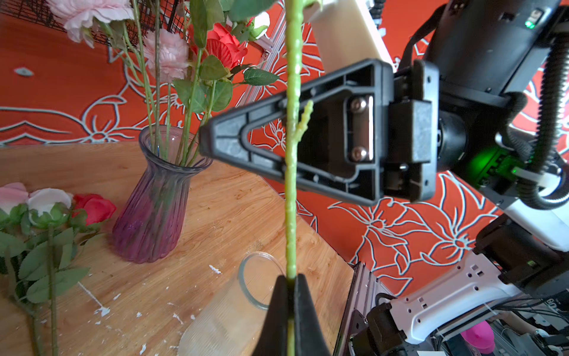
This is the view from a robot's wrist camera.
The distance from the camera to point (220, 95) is 12.1 inches.
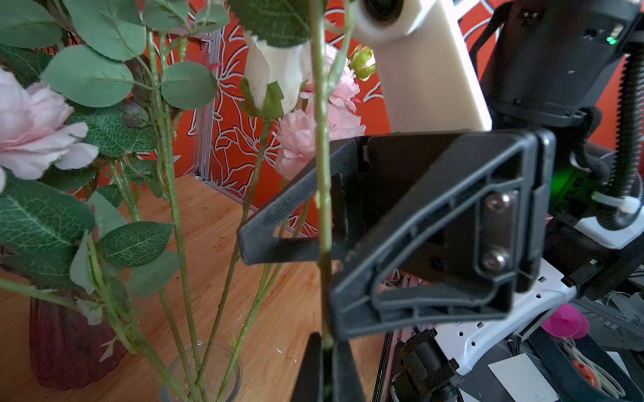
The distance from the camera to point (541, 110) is 5.7 inches.
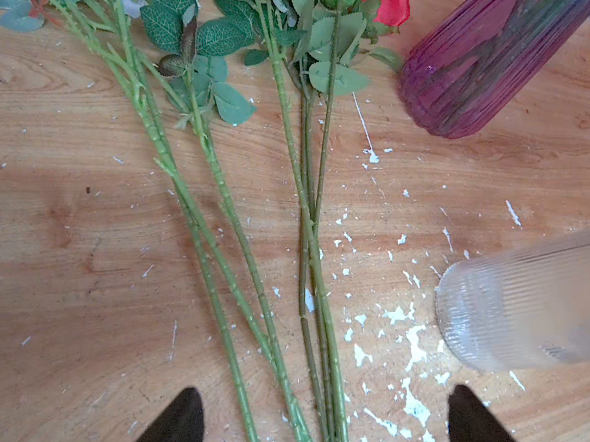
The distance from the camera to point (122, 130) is 10.4 inches.
